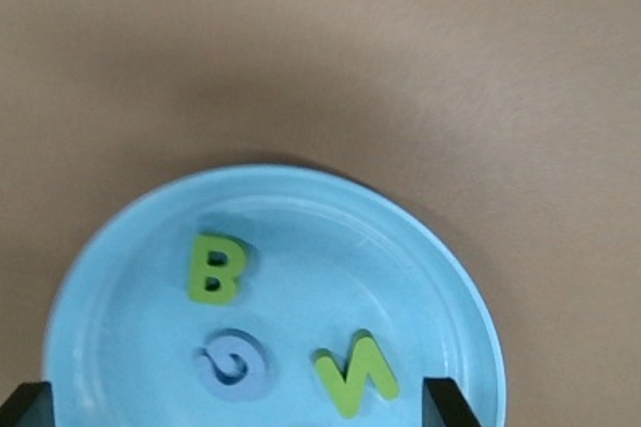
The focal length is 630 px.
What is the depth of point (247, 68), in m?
0.269
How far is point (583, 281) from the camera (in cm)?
26.4
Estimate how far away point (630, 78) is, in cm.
25.2
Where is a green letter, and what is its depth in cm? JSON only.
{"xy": [366, 363], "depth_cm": 27.0}
